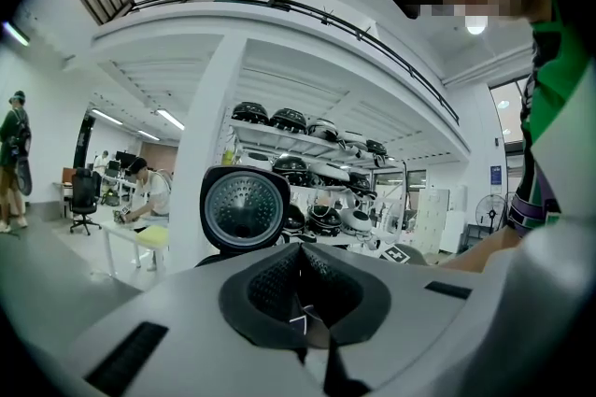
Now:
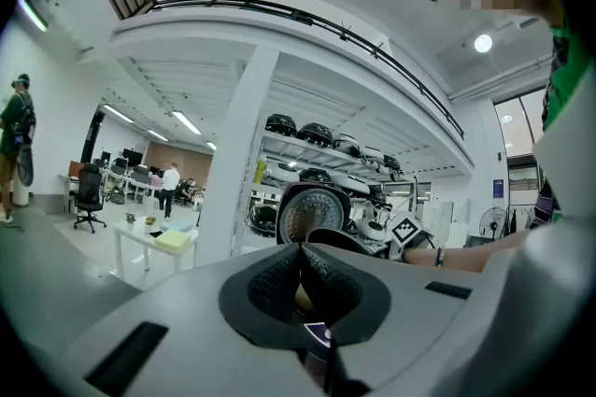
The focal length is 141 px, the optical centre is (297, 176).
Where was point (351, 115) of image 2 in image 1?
[336, 101]
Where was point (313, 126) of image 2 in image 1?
[284, 111]
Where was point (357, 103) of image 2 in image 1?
[341, 88]
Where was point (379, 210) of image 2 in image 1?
[362, 198]
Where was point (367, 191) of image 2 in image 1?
[347, 179]
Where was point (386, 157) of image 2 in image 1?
[370, 142]
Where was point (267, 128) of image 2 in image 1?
[234, 117]
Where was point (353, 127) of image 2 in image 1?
[339, 113]
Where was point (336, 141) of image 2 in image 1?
[312, 126]
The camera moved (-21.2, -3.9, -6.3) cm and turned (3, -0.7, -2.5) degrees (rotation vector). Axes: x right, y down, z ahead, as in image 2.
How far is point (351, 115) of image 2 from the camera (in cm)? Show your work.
In image 1: (336, 101)
Lens distortion: too large to triangulate
Depth by eye ≈ 227.7 cm
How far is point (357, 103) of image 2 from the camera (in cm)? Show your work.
In image 1: (341, 88)
Lens distortion: too large to triangulate
Depth by eye ≈ 193.6 cm
